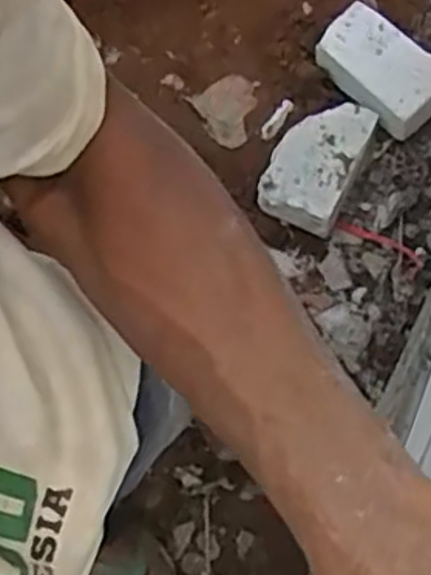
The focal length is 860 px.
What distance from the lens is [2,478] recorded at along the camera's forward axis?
430 millimetres

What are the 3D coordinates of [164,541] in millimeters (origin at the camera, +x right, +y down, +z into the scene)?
(-72, 377, 1390)

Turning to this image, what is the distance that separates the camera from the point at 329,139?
52.27 inches

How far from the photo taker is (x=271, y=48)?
1432 millimetres

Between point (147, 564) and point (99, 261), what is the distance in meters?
1.086

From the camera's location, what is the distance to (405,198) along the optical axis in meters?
1.383

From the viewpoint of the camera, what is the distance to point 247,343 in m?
0.357

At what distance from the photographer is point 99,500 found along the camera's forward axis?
45.4cm

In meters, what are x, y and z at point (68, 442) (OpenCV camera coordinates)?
(-0.070, 0.074, 0.451)

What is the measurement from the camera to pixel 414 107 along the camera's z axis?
4.165ft

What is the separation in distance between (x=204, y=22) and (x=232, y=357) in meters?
1.232

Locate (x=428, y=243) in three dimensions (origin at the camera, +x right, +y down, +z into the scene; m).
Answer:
(0.346, -0.071, 1.380)

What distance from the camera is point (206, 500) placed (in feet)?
4.650

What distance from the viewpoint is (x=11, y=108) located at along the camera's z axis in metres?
0.327
